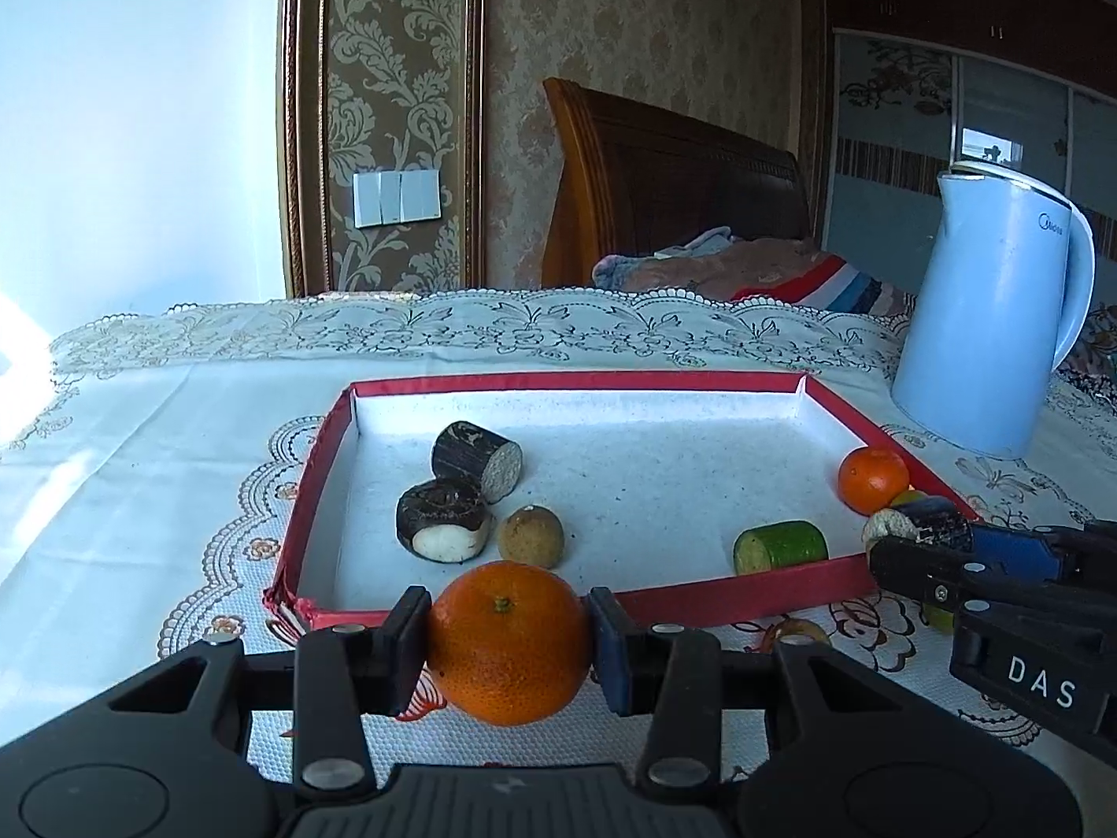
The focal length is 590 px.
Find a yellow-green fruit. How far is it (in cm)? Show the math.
Location: (529, 537)
Opposite edges: (499, 528), (564, 541)
Apparent size = sqrt((564 - 499)^2 + (541 - 528)^2) = 66 px
True size: about 2.8 cm
Depth = focal length * true size / apparent size = 590 * 2.8 / 66 = 25.0 cm
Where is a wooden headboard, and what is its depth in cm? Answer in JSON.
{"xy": [652, 178], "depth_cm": 132.5}
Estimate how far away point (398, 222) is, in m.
0.930
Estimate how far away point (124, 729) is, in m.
0.059
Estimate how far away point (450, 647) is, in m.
0.128
